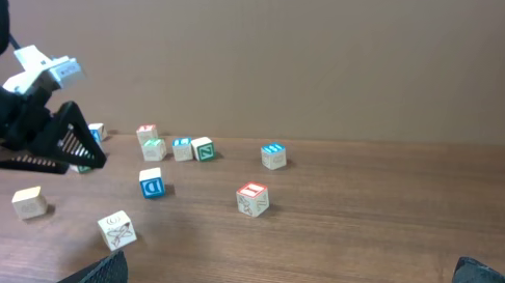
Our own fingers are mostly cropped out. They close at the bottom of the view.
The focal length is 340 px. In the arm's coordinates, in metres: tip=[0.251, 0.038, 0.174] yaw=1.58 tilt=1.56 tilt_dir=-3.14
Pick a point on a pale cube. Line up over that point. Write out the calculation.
Pale cube: at (118, 233)
Where the gripper would land: below the picture
Offset right in the picture ≈ -0.201 m
Offset up in the picture ≈ 0.230 m
Picture right, in the arm's axes = (cos(yaw), sin(yaw)) = (cos(1.58), sin(1.58)) = (-0.009, 1.000)
Picture up, in the arm's axes = (-sin(yaw), cos(yaw)) = (-1.000, -0.009)
Move = offset right * picture right + offset up * picture up = -0.201 * (-0.009, 1.000) + 0.230 * (-1.000, -0.009) = (-0.228, -0.203) m
New position = tip + move = (0.251, 0.038) + (-0.228, -0.203) = (0.023, -0.165) m
Distance to move = sqrt((-0.228)^2 + (-0.203)^2) = 0.305 m
Lined up to begin with (within 0.02 m)? 0.305 >= 0.02, so no
